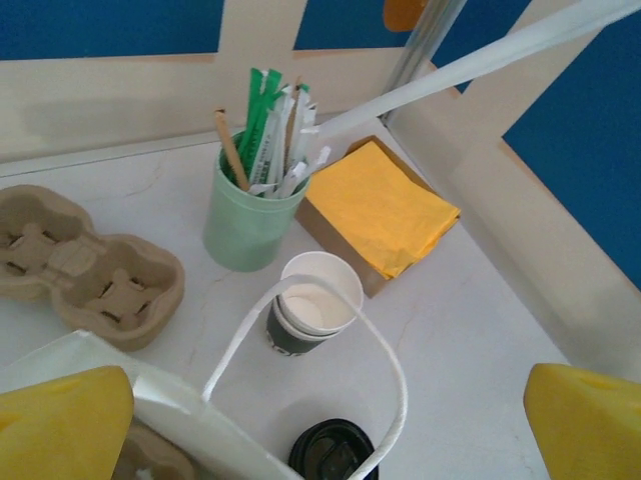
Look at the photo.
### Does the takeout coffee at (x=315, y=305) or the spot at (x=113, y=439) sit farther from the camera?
the takeout coffee at (x=315, y=305)

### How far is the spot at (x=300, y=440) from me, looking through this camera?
39.9 centimetres

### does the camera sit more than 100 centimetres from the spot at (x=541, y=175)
no

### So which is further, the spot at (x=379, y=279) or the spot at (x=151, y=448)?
the spot at (x=379, y=279)

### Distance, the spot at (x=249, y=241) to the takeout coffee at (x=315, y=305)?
11.1 centimetres

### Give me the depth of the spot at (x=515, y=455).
50.8 centimetres

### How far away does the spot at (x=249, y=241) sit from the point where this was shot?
46.6 centimetres

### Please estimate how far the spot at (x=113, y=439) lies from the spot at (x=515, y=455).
56.9 centimetres

